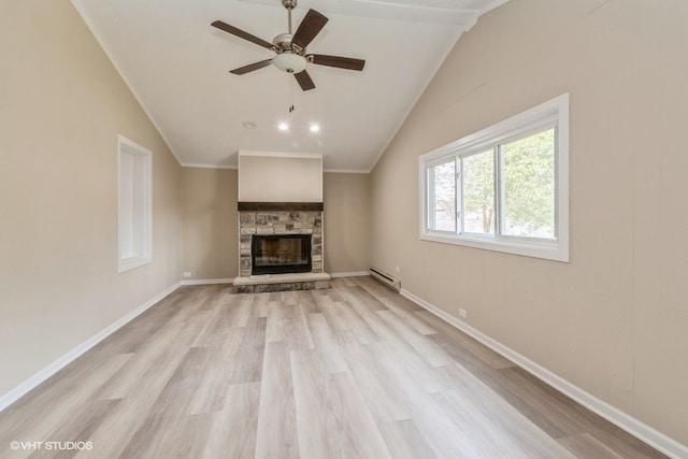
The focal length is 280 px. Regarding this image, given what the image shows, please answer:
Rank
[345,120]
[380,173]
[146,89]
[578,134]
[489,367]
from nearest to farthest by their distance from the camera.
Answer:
1. [578,134]
2. [489,367]
3. [146,89]
4. [345,120]
5. [380,173]

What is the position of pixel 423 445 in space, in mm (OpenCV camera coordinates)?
(435, 1189, 1551)

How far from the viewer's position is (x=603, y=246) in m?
1.80

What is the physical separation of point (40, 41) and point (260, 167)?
126 inches

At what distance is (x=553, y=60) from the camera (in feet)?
6.89

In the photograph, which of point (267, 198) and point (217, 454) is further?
point (267, 198)

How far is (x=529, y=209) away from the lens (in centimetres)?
247

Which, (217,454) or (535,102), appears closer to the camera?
(217,454)

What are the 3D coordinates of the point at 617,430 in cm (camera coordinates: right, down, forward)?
(161, 118, 166)

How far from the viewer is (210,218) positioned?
5613 millimetres

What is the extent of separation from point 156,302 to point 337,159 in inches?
157

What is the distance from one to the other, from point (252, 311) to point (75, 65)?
3200 mm

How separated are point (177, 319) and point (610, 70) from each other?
4.66 m

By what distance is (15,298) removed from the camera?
2010 millimetres

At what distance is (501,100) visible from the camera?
2.59m

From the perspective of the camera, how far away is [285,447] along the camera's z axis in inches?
60.5

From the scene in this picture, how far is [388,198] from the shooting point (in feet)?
17.3

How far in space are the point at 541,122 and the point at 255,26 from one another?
9.44ft

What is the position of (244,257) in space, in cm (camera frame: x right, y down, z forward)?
(-184, 52, 521)

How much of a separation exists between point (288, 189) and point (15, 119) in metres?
3.63

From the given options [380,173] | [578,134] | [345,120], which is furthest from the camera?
[380,173]

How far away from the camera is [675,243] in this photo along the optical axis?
1.48 m

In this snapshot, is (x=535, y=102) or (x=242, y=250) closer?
(x=535, y=102)
